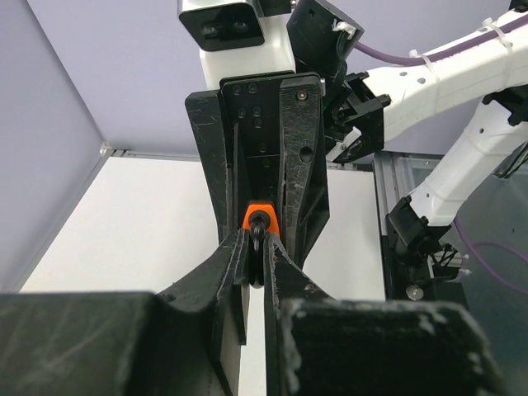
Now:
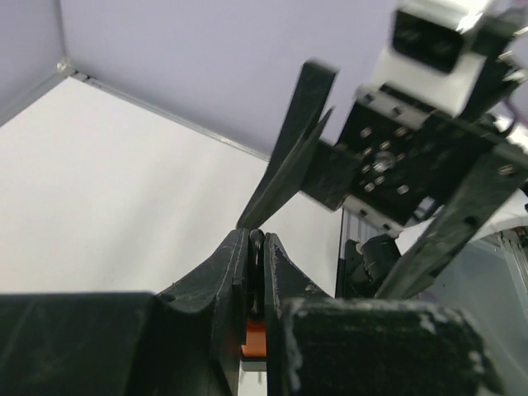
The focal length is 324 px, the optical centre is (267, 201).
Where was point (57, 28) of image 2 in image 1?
[90, 123]
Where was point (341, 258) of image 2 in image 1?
[383, 235]
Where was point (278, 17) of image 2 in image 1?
hidden
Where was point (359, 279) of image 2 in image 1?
[401, 251]
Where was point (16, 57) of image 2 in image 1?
[67, 158]
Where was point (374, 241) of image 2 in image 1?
[397, 209]
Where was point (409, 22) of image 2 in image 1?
moved
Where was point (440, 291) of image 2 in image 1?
[511, 237]
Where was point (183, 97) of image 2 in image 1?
hidden
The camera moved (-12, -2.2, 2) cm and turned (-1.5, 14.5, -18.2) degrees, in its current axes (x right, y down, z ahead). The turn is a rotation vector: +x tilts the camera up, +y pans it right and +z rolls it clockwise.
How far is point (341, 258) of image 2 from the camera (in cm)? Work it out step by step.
Same point in image 1: (383, 235)
Lens distortion: small
Corrected for the turn = (383, 235) rotated by (1.5, -14.5, 18.2) degrees = (284, 245)
Shift in x = 284 - 341 = -57 px
Pixels from centre = 284 - 267 = 17 px
Depth = (focal length * move right - pixels from centre * move ahead) / shift = (324 * (-12) - 17 * 2) / (-57) = (-3888 - 34) / (-57) = -3922 / (-57) = 68.8 cm
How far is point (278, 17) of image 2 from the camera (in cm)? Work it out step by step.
Same point in image 1: hidden, so can't triangulate
Depth: about 59.5 cm
